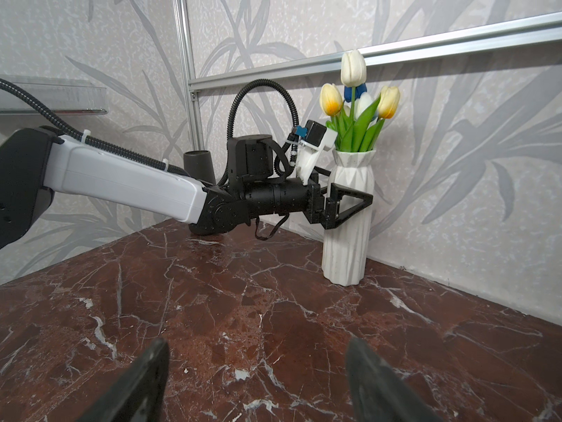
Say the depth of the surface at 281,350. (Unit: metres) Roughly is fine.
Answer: From the viewpoint of this photo, the surface at 281,350 is 0.35 metres away.
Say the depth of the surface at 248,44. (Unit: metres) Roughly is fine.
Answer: From the viewpoint of this photo, the surface at 248,44 is 0.64 metres away.
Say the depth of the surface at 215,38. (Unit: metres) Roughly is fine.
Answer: From the viewpoint of this photo, the surface at 215,38 is 0.70 metres away.
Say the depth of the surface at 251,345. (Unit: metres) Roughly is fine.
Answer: From the viewpoint of this photo, the surface at 251,345 is 0.36 metres away.
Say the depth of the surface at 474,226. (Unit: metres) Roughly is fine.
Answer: From the viewpoint of this photo, the surface at 474,226 is 0.48 metres away.
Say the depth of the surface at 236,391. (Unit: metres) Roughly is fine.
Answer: From the viewpoint of this photo, the surface at 236,391 is 0.30 metres away.
